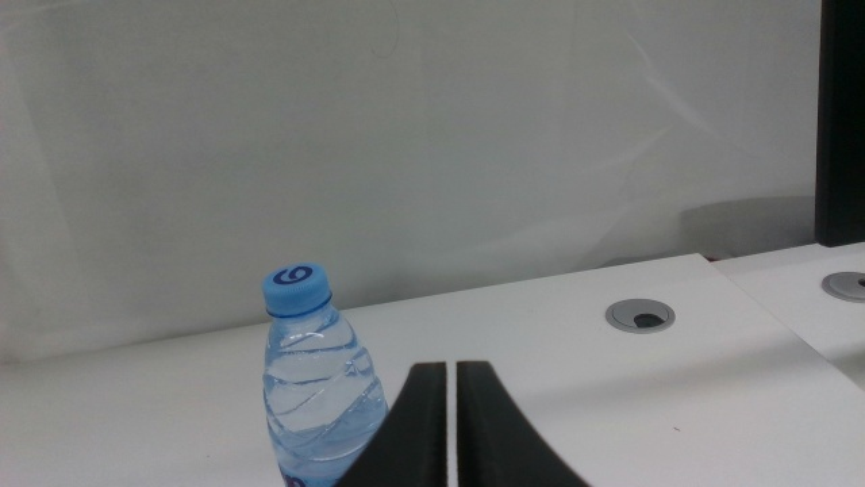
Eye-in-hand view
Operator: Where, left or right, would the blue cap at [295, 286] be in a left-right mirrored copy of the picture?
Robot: right
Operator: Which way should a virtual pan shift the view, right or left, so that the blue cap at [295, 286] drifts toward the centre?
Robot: left
